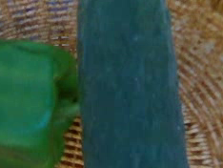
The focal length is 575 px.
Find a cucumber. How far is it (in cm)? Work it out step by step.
Location: (133, 127)
Edges: (82, 138), (184, 130)
Apparent size = √((184 − 82)² + (138 − 130)²) = 102 px
Physical size ≈ 3.2 cm
Distance = focal length × physical size / apparent size = 575 × 3.2 / 102 = 18.0 cm
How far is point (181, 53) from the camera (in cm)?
34.1
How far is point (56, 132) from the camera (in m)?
0.310
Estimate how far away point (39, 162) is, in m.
0.313
